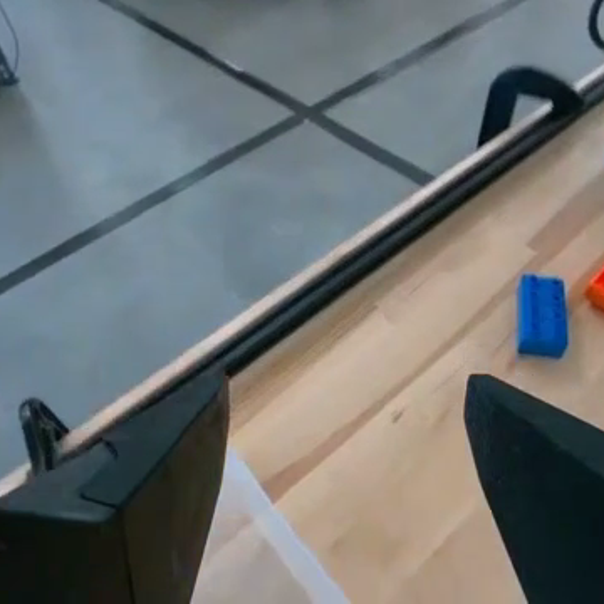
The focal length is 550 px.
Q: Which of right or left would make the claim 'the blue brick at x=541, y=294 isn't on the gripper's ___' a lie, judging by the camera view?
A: right
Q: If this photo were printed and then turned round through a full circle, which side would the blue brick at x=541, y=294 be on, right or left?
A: right
